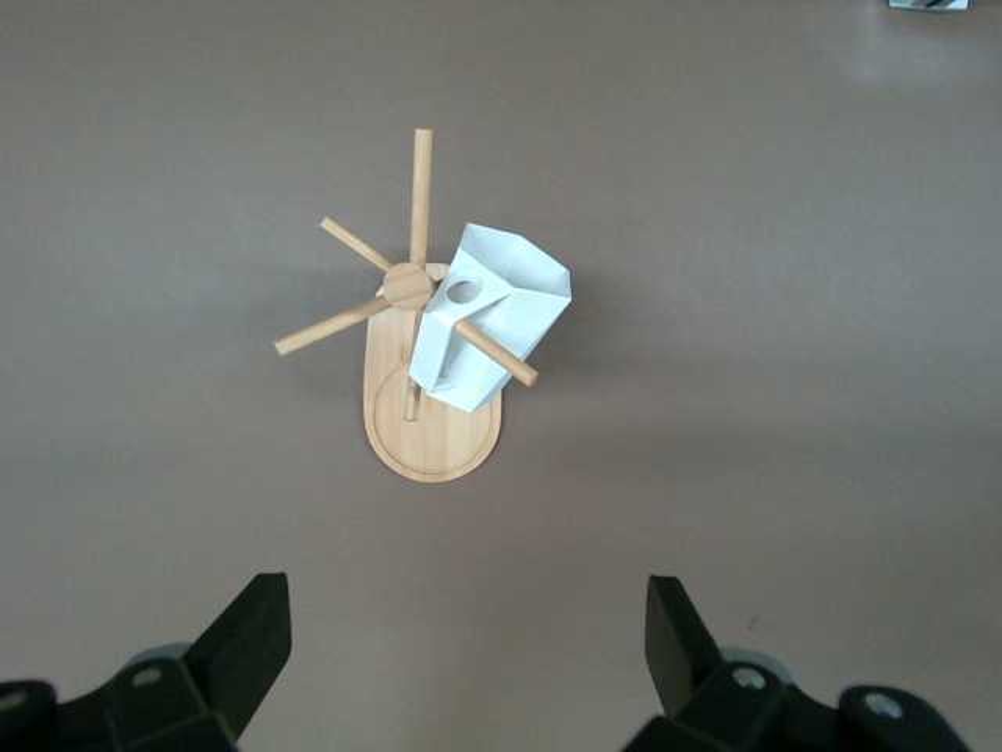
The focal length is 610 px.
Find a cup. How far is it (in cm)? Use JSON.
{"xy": [498, 310], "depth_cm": 36.3}
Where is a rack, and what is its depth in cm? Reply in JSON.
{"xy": [434, 445], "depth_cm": 61.9}
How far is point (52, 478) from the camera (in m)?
0.608
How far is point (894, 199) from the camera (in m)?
0.628
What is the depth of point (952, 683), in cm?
69.7
